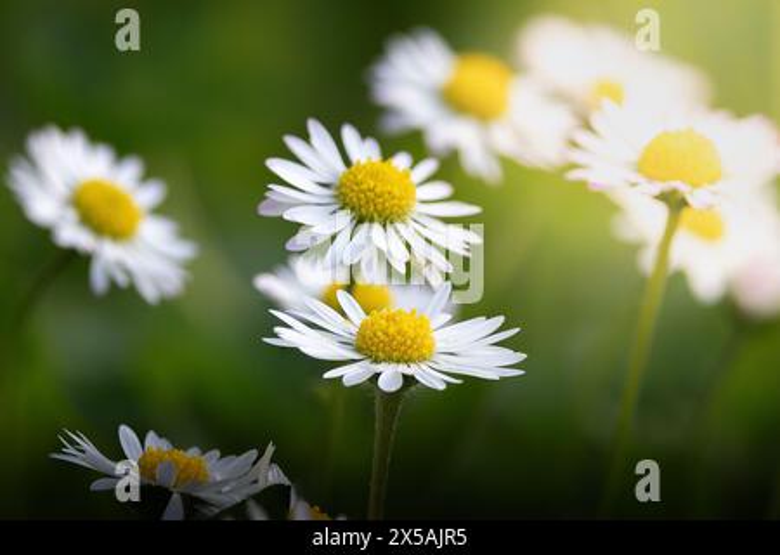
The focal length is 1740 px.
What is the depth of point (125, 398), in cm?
22.2
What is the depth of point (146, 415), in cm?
21.3
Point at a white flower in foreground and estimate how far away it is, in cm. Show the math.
Location: (397, 342)
Edge pixels: (266, 339), (522, 356)
Apparent size = sqrt((522 - 266)^2 + (356 - 339)^2) = 257 px
Actual size: about 2.2 cm
Distance = focal length * actual size / apparent size = 1740 * 2.2 / 257 = 14.9 cm
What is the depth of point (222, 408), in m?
0.21
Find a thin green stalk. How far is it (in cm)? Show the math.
Location: (640, 352)
Edge pixels: (605, 512), (675, 196)
Apparent size = sqrt((675 - 605)^2 + (512 - 196)^2) = 324 px
Actual size: about 3.1 cm
Distance = focal length * actual size / apparent size = 1740 * 3.1 / 324 = 16.6 cm
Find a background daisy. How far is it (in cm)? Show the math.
Location: (177, 470)
Edge pixels: (52, 453), (286, 483)
Apparent size = sqrt((286 - 52)^2 + (483 - 453)^2) = 236 px
Actual size: about 1.9 cm
Distance = focal length * actual size / apparent size = 1740 * 1.9 / 236 = 14.0 cm
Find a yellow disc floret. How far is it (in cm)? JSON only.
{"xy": [682, 158], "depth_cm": 16.8}
